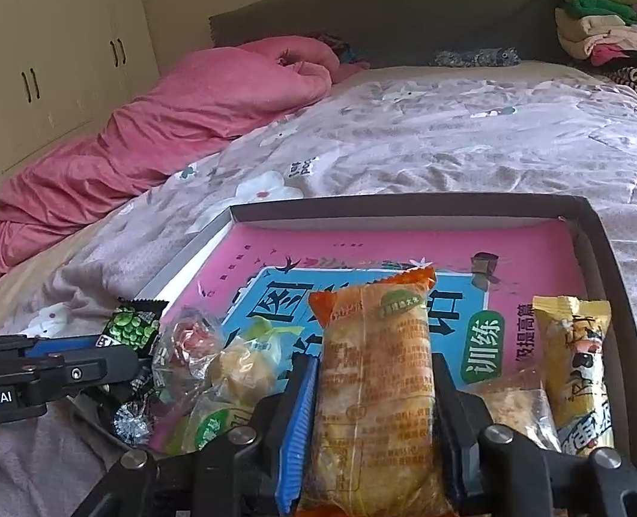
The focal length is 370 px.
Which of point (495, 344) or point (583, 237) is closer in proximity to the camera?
point (495, 344)

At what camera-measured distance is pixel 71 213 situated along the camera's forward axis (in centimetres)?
62.3

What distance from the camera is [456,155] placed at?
41.4 cm

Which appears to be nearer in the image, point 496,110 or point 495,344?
point 495,344

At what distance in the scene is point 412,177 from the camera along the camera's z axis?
380mm

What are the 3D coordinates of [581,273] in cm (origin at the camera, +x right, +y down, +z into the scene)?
(15.1, 0.8, 17.4)

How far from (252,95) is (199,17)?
2.105 m

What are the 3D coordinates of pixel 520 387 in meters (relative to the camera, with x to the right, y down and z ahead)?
(0.068, 0.045, 0.107)

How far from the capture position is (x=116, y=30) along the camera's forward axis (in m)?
2.077

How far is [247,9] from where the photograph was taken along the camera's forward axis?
77.33 inches

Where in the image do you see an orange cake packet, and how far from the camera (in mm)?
(374, 390), 99 mm

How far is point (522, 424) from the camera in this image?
94mm

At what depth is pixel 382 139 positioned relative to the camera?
514mm

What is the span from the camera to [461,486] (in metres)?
0.061

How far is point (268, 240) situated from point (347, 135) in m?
0.306

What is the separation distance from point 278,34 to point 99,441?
230.5 centimetres

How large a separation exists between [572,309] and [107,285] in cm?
35.8

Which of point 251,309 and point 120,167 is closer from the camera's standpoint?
point 251,309
